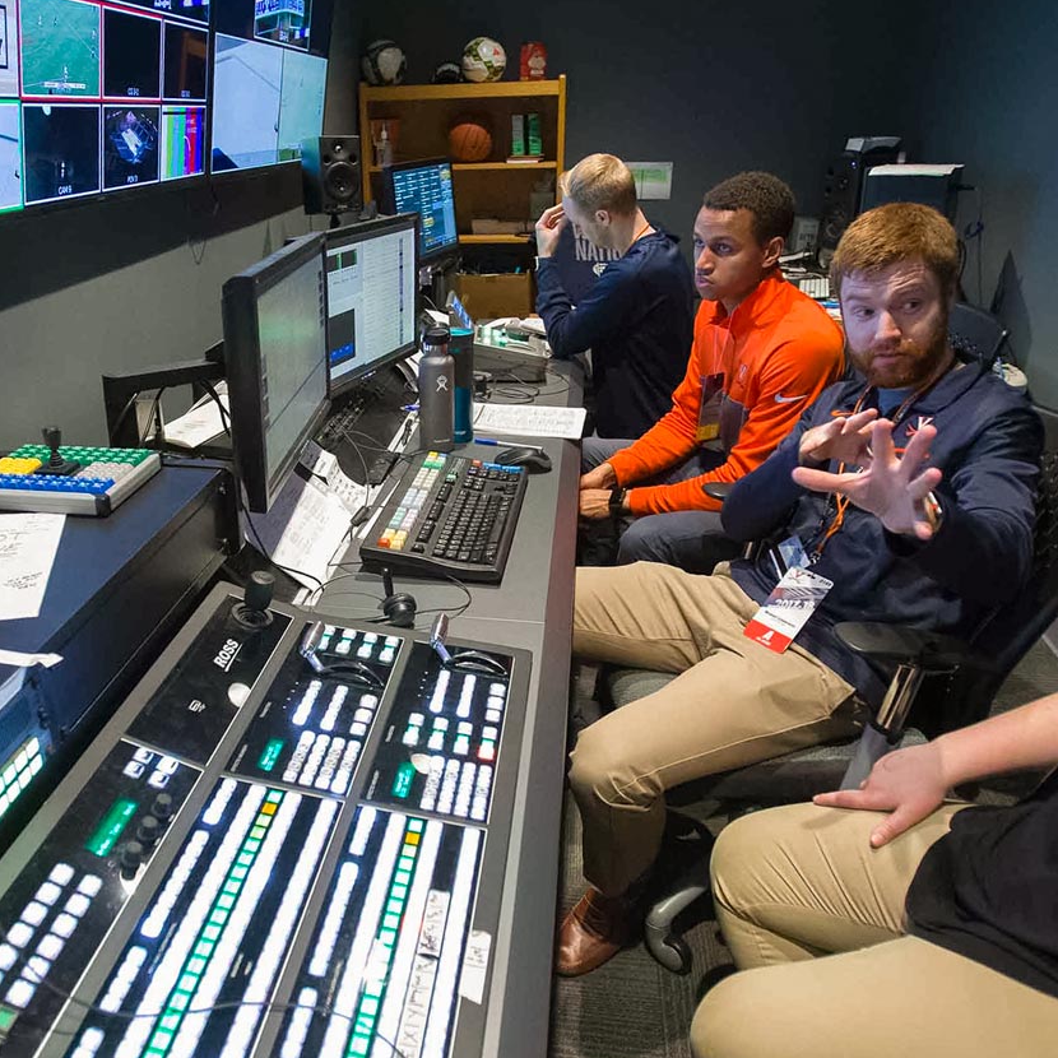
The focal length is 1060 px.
Measured point to point, the man in navy jacket at (838, 520) and the point at (112, 499) are 0.97 meters apart.
distance from the computer monitor at (275, 363) to the computer keyboard at (448, 520) is roughly 0.34 meters
The distance from the point at (1025, 752) to the point at (184, 892) is 0.92 meters.
Between the point at (184, 892) and the computer keyboard at (448, 520), the one lying at greater depth is the computer keyboard at (448, 520).
